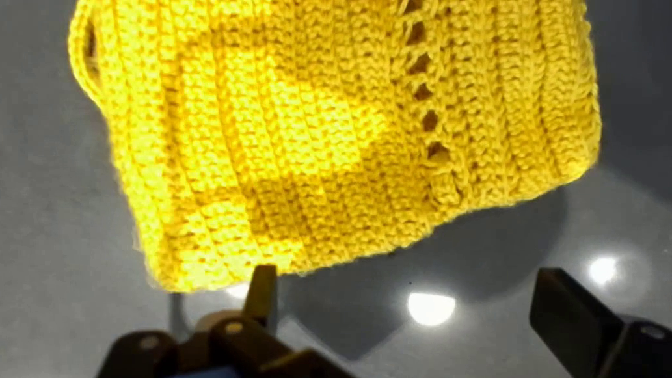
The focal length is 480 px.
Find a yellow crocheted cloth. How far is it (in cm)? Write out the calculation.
Location: (326, 122)
Endpoints: (112, 145), (598, 145)
Size in pixels = 598 - 112 = 486 px
Actual size ≈ 26.9 cm
Distance = focal length * actual size / size in pixels = 480 * 26.9 / 486 = 26.6 cm
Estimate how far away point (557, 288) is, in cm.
14.6
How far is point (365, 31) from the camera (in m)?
0.247
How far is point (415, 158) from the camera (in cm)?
27.3
